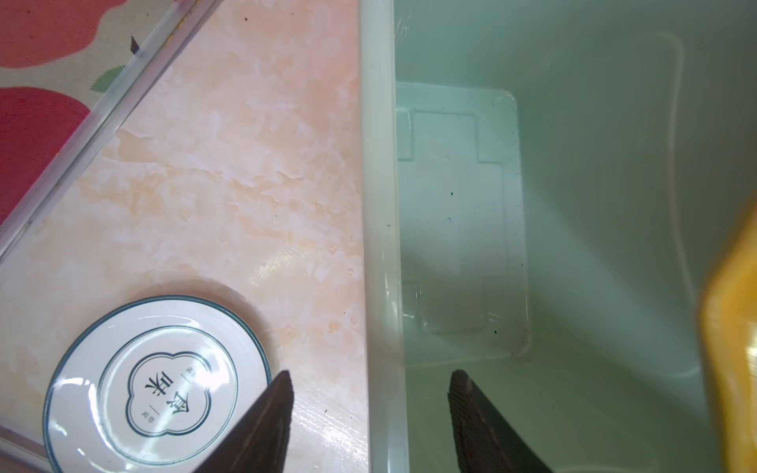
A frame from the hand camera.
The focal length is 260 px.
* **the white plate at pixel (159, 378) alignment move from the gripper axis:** Left 19.9cm and down 14.0cm.
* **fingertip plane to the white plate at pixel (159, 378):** 10.6cm.
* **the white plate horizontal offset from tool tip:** Left 19.9cm.
